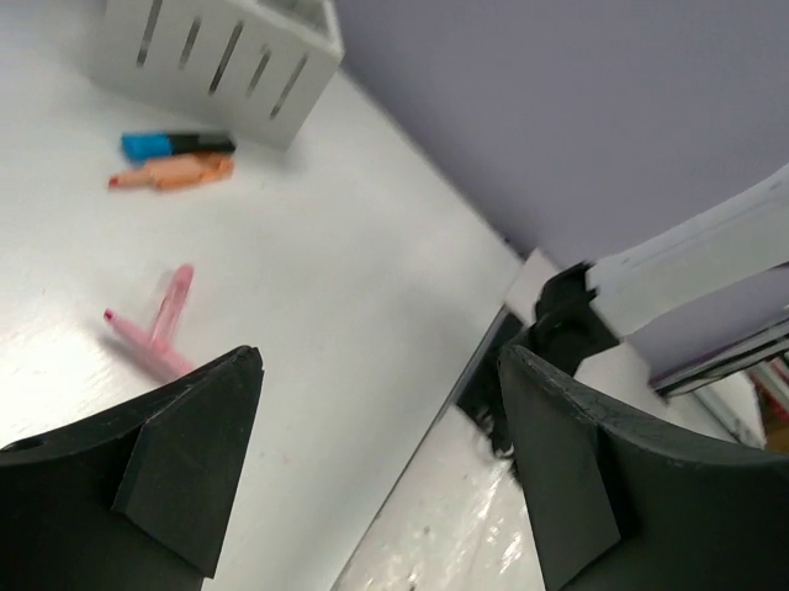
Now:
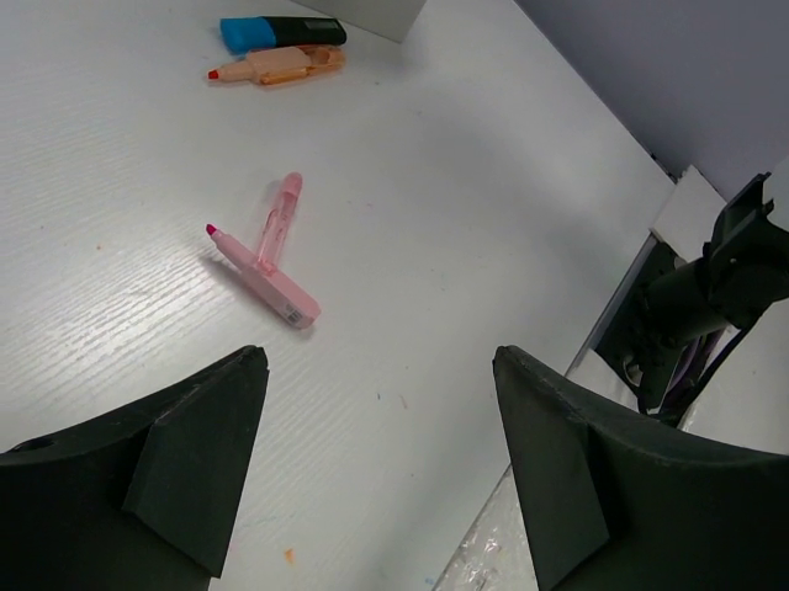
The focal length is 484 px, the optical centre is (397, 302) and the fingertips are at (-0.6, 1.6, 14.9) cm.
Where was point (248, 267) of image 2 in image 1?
[143, 347]
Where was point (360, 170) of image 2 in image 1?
[247, 260]
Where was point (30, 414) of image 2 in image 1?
out of view
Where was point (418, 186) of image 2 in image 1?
[299, 272]
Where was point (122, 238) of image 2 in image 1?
[22, 324]
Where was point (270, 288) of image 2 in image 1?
[163, 365]
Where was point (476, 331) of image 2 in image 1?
[351, 396]
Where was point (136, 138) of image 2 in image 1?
[37, 236]
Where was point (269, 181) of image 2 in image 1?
[163, 271]
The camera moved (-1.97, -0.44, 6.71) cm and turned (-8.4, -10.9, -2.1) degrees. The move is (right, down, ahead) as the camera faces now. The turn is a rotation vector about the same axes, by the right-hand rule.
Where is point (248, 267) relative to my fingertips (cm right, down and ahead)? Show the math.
In image 1: (143, 347)
Lens distortion: small
Corrected for the turn = (143, 347) rotated by (8.4, 10.9, 2.1) degrees = (251, 268)
Shift in x = 251 - 248 = 3 px, too small to triangulate
Depth ~ 26.7 cm
Right of the camera = (x - centre x) * depth / focal length = (248 - 397) * 26.7 / 484 = -8.2 cm
Down from the camera = (y - centre y) * depth / focal length = (267 - 302) * 26.7 / 484 = -1.9 cm
From the fingertips = (right, down, depth) - fingertips = (-8.2, -1.9, 26.7) - (-0.6, 1.6, 14.9) = (-7.6, -3.5, 11.8) cm
Between the fingers? no
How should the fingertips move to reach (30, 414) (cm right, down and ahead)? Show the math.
In image 1: out of view, so can't triangulate
Depth ~ 21.0 cm
Right of the camera ~ -16.2 cm
Down from the camera ~ 4.9 cm
From the fingertips = (right, down, depth) - fingertips = (-16.2, 4.9, 21.0) - (-0.6, 1.6, 14.9) = (-15.6, 3.3, 6.1) cm
Between the fingers? no
